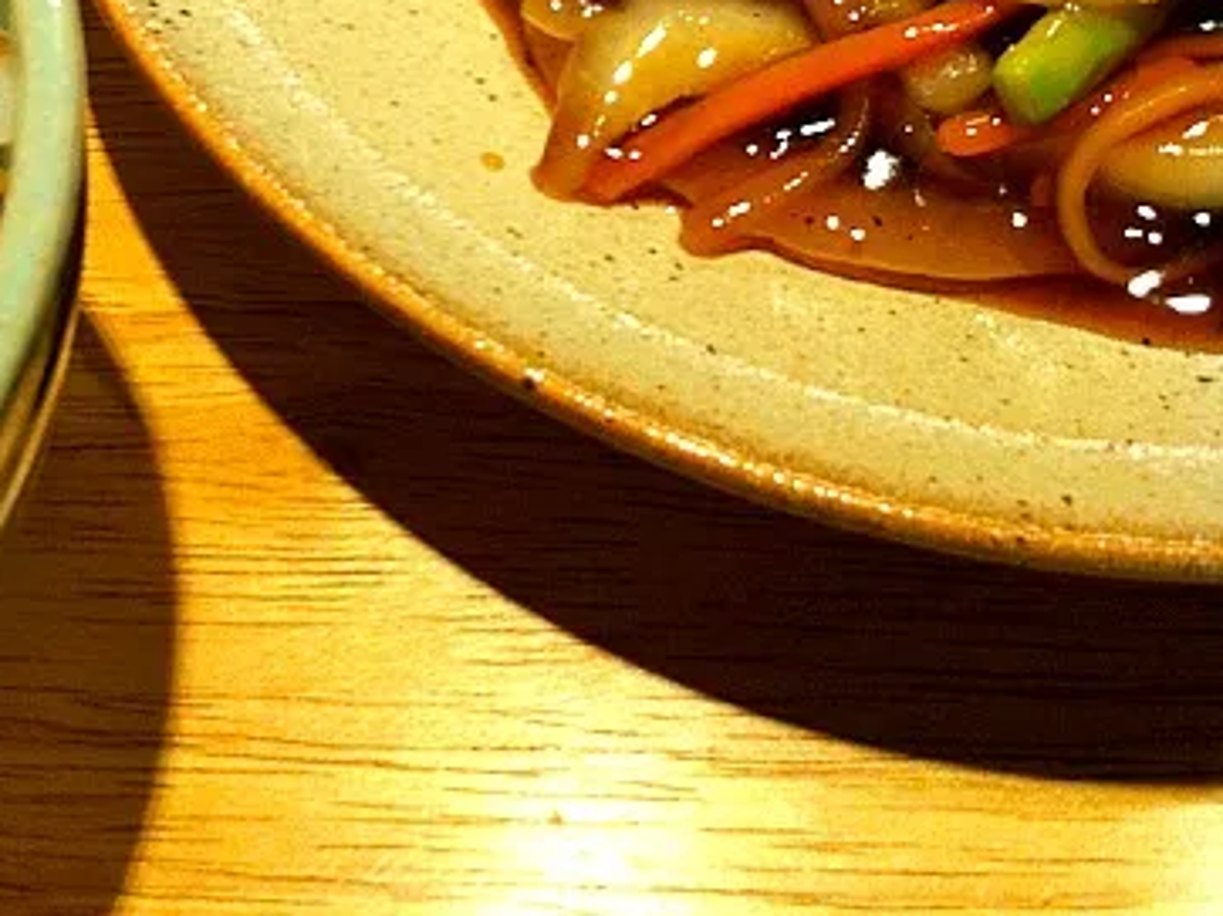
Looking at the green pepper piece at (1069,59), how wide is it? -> Approximately 0.010 m.
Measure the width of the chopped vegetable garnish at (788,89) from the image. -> About 0.006 m across.
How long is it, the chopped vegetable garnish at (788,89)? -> 0.054 m, roughly.
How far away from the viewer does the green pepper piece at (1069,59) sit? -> The depth is 0.363 m.
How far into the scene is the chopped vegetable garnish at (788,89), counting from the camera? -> That's 0.370 m.
